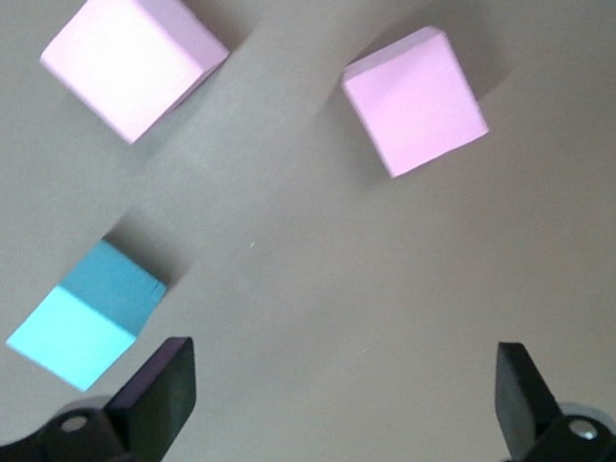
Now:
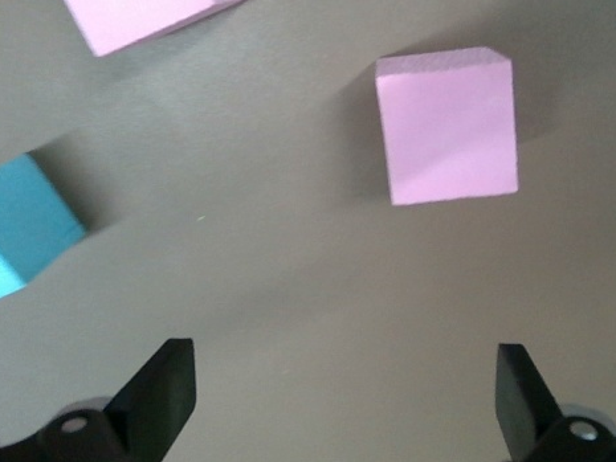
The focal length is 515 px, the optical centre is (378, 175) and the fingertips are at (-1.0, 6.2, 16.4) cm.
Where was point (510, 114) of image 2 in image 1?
[458, 73]
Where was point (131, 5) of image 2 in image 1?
[143, 95]
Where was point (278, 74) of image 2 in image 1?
[272, 107]
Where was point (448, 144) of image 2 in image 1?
[418, 114]
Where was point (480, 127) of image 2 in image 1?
[438, 92]
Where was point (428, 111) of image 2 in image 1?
[393, 95]
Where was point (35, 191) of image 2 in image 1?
[118, 265]
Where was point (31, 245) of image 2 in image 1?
[130, 308]
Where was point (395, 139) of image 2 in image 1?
[376, 126]
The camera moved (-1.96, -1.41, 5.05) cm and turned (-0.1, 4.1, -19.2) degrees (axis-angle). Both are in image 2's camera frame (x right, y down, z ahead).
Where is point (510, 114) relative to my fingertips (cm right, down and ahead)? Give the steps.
Same point in image 1: (458, 73)
Lens distortion: small
With the camera's turn undone = (458, 73) rotated by (0.1, -4.1, 19.2) degrees = (450, 99)
Shift in x = 450 - 510 = -60 px
Pixels from centre = 450 - 378 = 72 px
Depth = (focal length × move right - pixels from centre × move ahead) / shift = (515 × (-1.96) - 72 × 5.05) / (-60) = (-1009.4 - 363.6) / (-60) = -1373 / (-60) = 22.9 cm
Right of the camera = (x - centre x) × depth / focal length = (510 - 378) × 22.9 / 515 = 5.9 cm
Down from the camera = (y - centre y) × depth / focal length = (114 - 175) × 22.9 / 515 = -2.7 cm
From the fingertips = (right, down, depth) - fingertips = (5.9, -2.7, 22.9) - (-1.0, 6.2, 16.4) = (6.9, -8.9, 6.5) cm
Would closing now pinch that exact spot? no
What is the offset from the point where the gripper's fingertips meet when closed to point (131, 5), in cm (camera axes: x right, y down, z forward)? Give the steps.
Same point in image 1: (143, 95)
Lens distortion: small
With the camera's turn undone = (143, 95) rotated by (0.1, -4.1, 19.2) degrees = (139, 10)
Shift in x = 139 - 131 = 8 px, too small to triangulate
Depth ≈ 21.5 cm
Right of the camera = (x - centre x) × depth / focal length = (131 - 378) × 21.5 / 515 = -10.3 cm
Down from the camera = (y - centre y) × depth / focal length = (5 - 175) × 21.5 / 515 = -7.1 cm
From the fingertips = (right, down, depth) - fingertips = (-10.3, -7.1, 21.5) - (-1.0, 6.2, 16.4) = (-9.3, -13.3, 5.1) cm
Would closing now pinch that exact spot? no
